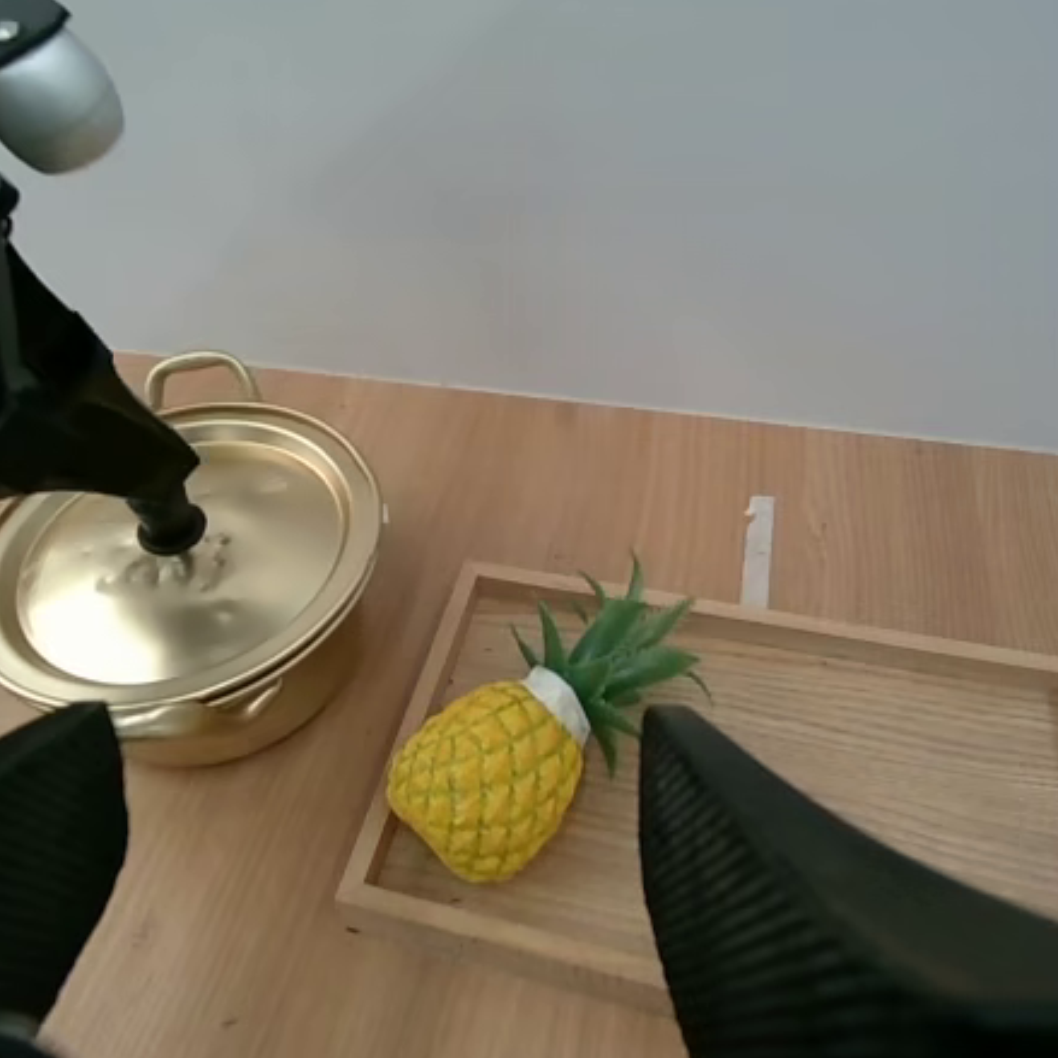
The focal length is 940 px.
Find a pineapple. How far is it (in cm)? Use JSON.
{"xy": [488, 774], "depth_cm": 31.0}
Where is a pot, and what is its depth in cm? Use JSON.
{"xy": [215, 647], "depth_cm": 34.3}
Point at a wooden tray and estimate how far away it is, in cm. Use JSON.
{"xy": [970, 755], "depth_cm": 36.0}
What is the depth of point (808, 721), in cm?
37.5
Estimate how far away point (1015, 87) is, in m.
0.366
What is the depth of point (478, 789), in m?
0.308
